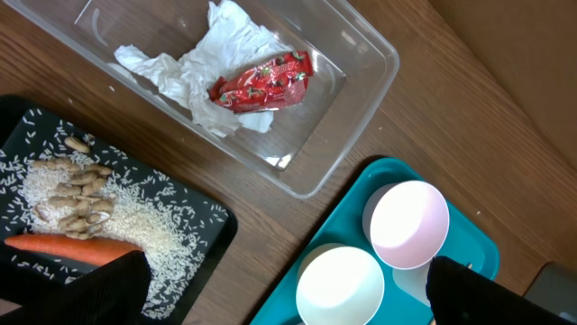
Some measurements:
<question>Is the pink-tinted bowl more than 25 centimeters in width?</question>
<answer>nope</answer>
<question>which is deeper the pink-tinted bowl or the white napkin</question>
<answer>the pink-tinted bowl</answer>
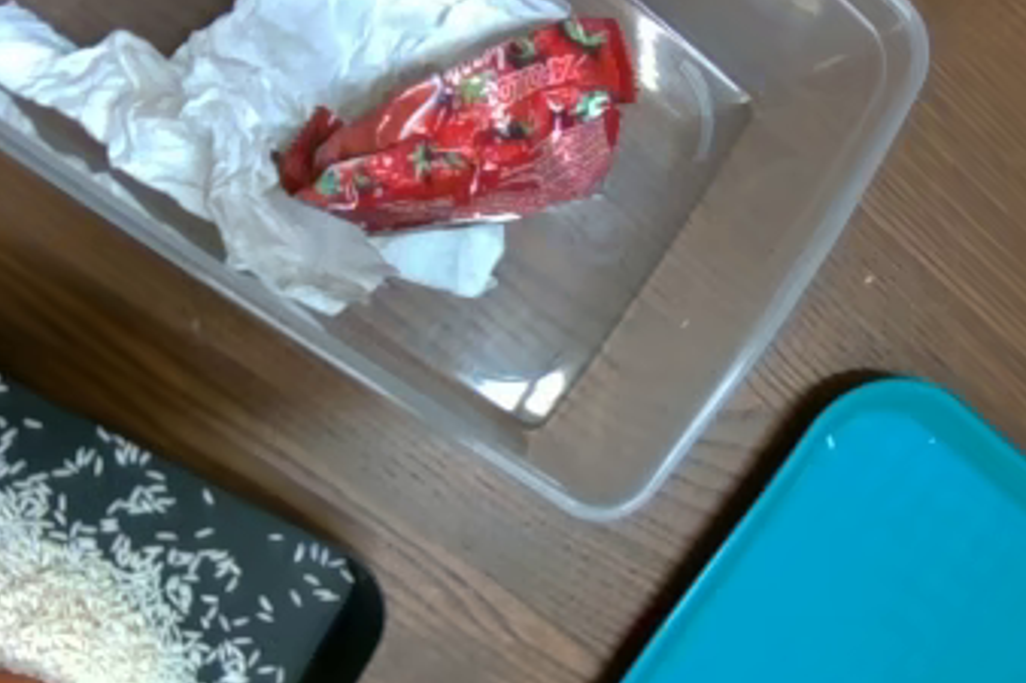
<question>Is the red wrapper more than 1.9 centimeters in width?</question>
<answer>yep</answer>
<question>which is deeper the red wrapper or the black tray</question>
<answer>the black tray</answer>
